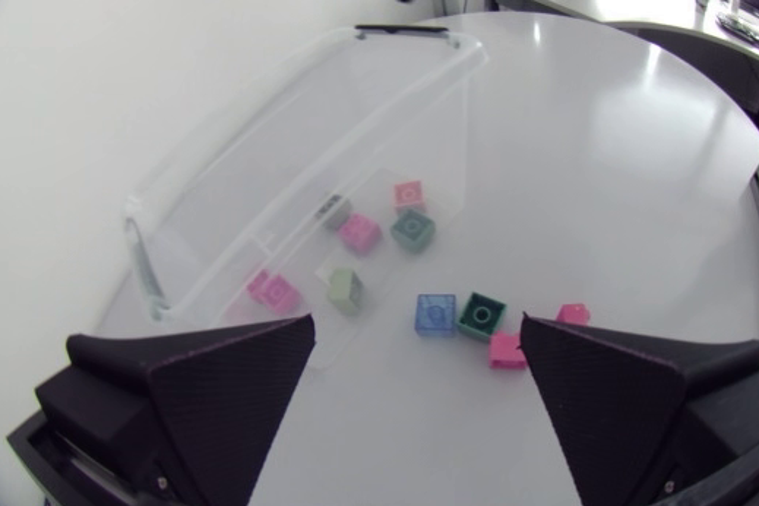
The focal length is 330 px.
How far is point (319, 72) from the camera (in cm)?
30.3
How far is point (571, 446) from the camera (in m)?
0.068
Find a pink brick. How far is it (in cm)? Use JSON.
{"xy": [360, 233], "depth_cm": 22.4}
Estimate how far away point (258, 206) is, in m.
0.306
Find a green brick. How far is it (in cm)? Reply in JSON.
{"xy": [347, 287], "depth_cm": 24.1}
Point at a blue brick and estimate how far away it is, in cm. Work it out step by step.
Pixel: (435, 323)
Opposite edges: (435, 294), (435, 335)
Size in the image = 335 − 294 = 41 px
Real size ≈ 3.4 cm
Distance from the camera = focal length × real size ÷ size in the image = 330 × 3.4 ÷ 41 = 27.4 cm
